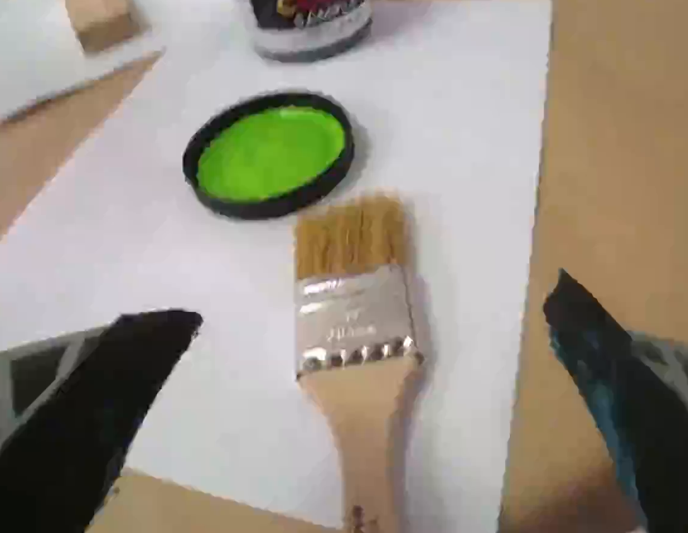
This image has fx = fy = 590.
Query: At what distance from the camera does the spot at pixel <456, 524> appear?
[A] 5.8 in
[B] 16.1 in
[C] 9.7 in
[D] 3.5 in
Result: [A]
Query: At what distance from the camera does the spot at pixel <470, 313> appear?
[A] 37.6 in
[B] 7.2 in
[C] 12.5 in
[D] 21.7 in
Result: [B]
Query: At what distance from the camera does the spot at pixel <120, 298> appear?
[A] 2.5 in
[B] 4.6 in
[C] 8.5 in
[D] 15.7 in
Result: [C]
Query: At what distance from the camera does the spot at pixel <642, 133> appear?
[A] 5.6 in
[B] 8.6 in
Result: [B]
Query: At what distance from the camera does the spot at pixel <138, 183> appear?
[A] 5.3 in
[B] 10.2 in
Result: [B]
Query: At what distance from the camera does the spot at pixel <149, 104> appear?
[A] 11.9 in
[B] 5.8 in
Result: [A]
